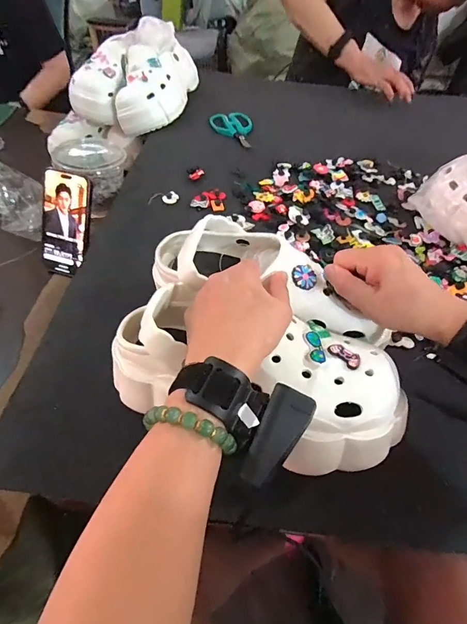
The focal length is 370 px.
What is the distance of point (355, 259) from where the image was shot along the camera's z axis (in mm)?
342

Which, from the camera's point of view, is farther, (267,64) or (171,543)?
(267,64)

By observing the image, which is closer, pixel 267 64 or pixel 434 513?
pixel 434 513

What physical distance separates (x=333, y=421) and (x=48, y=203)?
53.0cm

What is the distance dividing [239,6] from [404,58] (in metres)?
1.503

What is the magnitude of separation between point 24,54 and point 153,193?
2.882 ft

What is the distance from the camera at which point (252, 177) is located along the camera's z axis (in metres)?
0.641

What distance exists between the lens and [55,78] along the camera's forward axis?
110.0cm

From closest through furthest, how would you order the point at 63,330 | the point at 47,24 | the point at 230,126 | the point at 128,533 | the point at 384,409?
the point at 128,533, the point at 384,409, the point at 63,330, the point at 230,126, the point at 47,24

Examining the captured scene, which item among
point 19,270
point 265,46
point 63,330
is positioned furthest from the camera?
point 265,46

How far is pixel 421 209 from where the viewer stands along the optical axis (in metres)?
0.567

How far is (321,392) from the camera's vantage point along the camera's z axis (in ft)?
0.991

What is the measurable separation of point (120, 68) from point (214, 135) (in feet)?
0.736

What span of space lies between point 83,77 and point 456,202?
69.7 centimetres

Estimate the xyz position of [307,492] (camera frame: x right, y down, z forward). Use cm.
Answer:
(10.9, 26.4, 54.3)

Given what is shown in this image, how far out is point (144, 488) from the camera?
216 millimetres

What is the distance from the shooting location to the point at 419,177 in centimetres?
65.2

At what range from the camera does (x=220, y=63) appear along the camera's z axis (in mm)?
2043

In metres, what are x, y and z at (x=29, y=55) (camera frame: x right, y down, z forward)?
(-0.595, -0.746, 1.081)

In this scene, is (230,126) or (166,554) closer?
(166,554)

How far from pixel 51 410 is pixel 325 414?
295 mm

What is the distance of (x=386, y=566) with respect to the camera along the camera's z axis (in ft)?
1.585

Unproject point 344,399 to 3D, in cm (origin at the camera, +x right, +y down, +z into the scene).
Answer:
(8.9, 7.0, 29.9)
